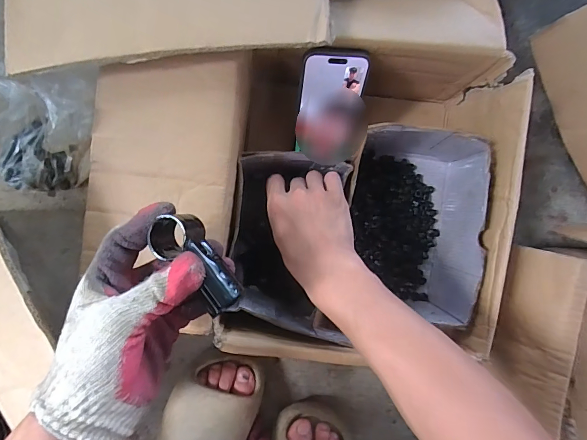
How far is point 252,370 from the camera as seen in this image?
0.469m

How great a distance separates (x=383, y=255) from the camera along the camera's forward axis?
478mm

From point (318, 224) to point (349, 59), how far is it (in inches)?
6.93

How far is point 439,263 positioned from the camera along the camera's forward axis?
48.6cm

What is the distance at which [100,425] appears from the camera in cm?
22.0

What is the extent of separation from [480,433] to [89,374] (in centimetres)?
25.5

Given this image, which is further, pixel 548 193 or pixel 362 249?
pixel 548 193

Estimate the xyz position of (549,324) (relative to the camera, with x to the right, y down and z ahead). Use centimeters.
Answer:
(27.5, 11.2, 40.3)

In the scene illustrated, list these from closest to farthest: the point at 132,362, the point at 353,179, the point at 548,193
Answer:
the point at 132,362 → the point at 353,179 → the point at 548,193

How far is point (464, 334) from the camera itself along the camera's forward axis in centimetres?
41.2

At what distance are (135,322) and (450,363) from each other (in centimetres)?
22.9

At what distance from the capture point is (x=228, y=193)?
0.361 meters

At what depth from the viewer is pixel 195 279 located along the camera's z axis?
9.50 inches

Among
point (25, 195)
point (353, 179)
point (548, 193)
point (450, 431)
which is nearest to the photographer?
point (450, 431)

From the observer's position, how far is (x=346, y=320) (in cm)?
31.2

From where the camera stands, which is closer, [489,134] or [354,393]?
[489,134]

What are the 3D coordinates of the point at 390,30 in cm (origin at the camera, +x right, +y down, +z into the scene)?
(9.5, -18.8, 36.2)

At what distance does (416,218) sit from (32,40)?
460mm

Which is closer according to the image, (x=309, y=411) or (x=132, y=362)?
(x=132, y=362)

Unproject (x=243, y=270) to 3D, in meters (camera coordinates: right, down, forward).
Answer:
(-0.067, 0.067, 0.475)

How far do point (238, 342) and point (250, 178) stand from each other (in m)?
0.208

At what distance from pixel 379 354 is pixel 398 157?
0.922ft

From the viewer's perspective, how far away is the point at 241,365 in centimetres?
46.7
